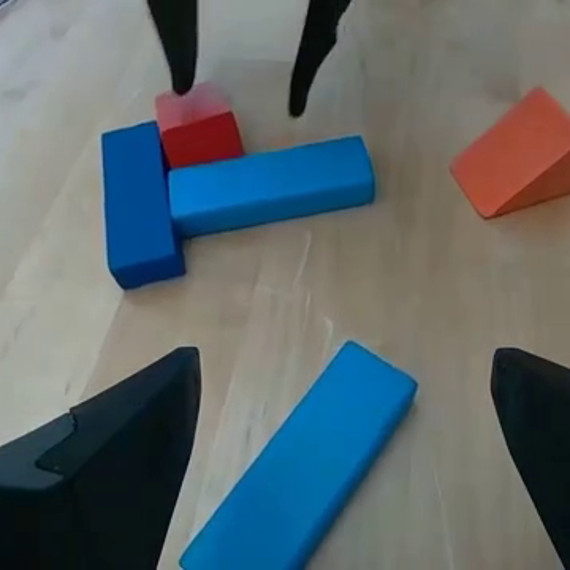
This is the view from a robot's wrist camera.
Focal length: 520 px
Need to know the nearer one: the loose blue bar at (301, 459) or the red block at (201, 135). the loose blue bar
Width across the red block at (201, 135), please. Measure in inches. 1 in
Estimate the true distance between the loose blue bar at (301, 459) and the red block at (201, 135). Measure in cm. 13 cm
